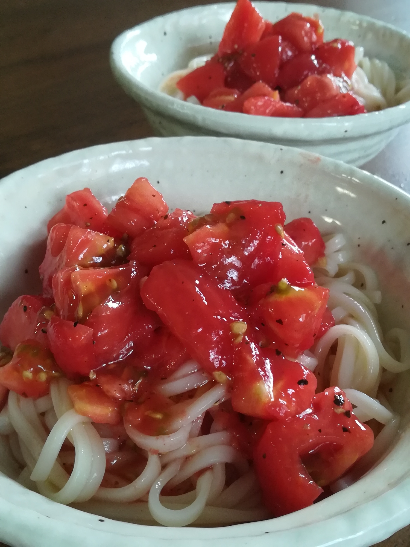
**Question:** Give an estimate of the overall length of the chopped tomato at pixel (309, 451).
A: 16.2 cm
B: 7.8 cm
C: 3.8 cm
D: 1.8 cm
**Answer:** C: 3.8 cm

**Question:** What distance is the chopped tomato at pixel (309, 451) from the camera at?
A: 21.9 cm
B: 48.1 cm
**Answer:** A: 21.9 cm

